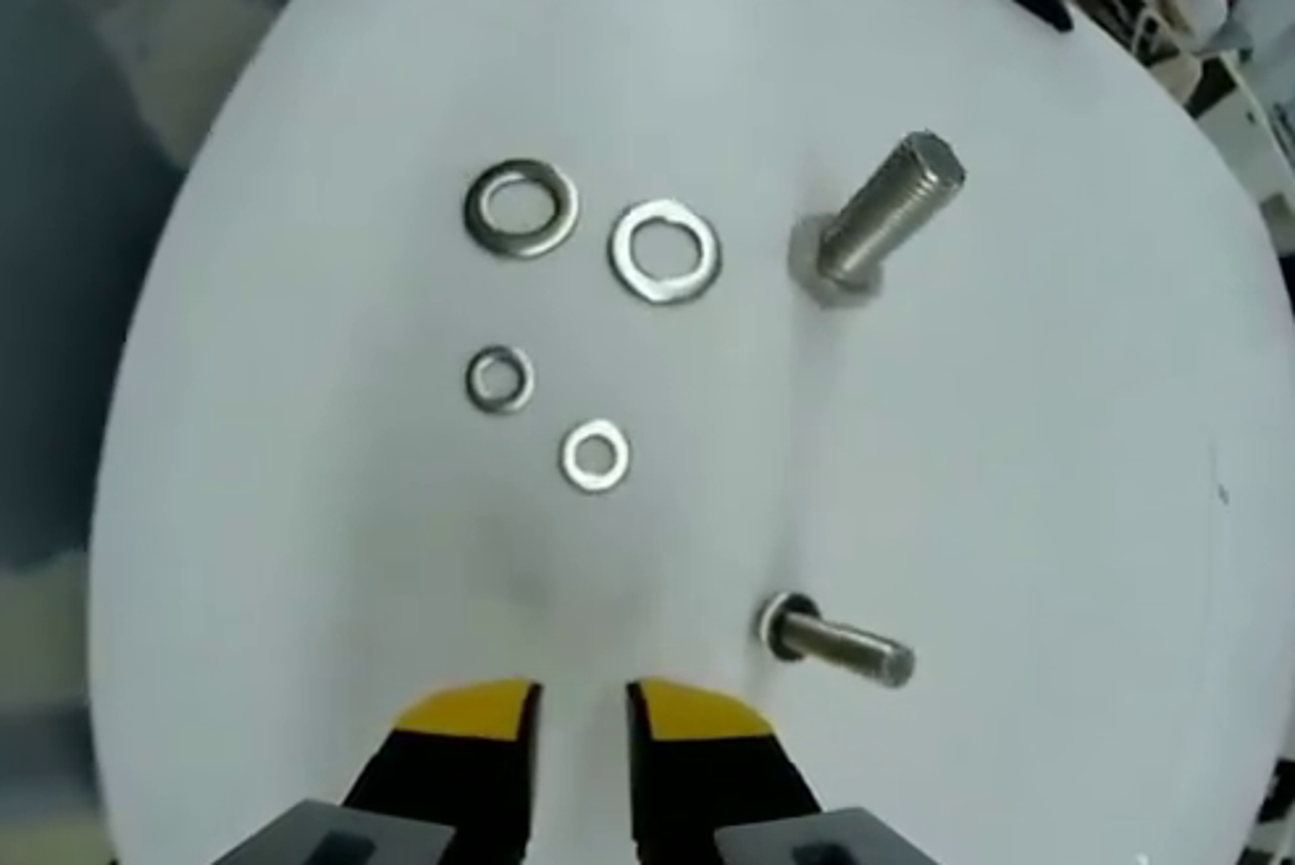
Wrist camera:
Let's figure out how wide the small silver steel washer seen at (594, 479) is. Measure in centimeters. Number only.
1.9

Tell me how far into the scene the small silver steel washer seen at (594, 479) sits, measured from the camera. Measure in centimeters. Number only.
14.9

